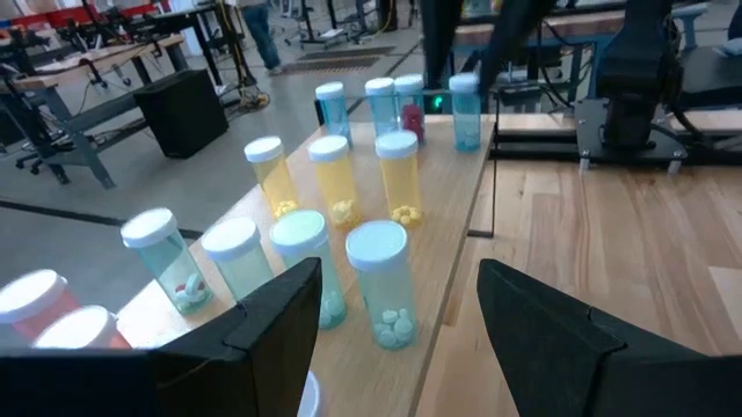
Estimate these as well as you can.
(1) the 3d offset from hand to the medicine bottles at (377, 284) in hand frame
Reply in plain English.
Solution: 9 mm to the left, 26 mm down and 40 mm forward to reach the medicine bottles at (377, 284).
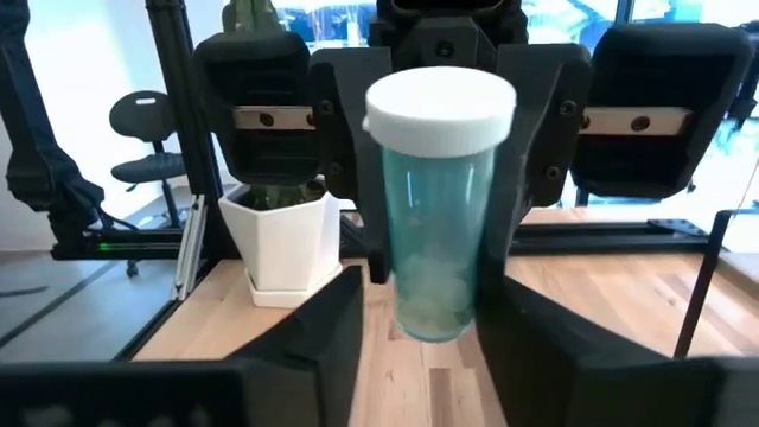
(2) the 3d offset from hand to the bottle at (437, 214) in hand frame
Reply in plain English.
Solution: 1 mm to the right, 26 mm up and 16 mm back to reach the bottle at (437, 214).
